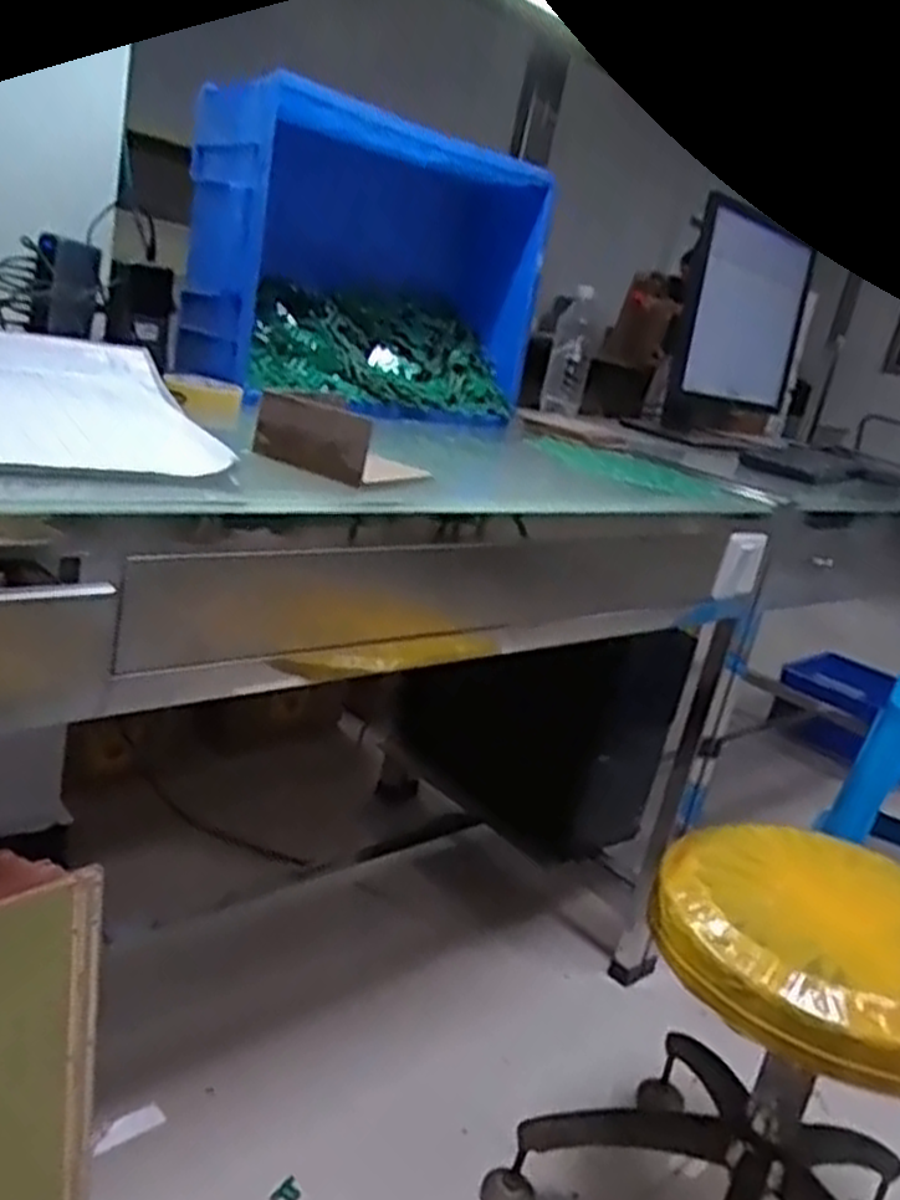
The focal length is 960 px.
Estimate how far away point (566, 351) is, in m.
1.599
